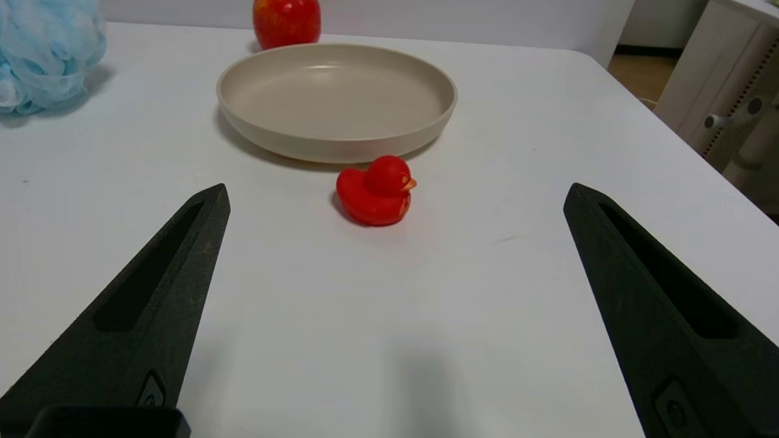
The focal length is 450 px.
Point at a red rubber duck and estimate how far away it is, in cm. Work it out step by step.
Location: (373, 191)
Edges: (342, 205), (414, 180)
Apparent size = √((414 - 342)² + (205 - 180)²) = 76 px
Actual size ≈ 4.9 cm
Distance from the camera = focal length × actual size / apparent size = 450 × 4.9 / 76 = 29.0 cm
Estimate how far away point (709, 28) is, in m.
1.26
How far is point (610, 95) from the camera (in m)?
0.50
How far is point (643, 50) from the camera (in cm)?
250.6
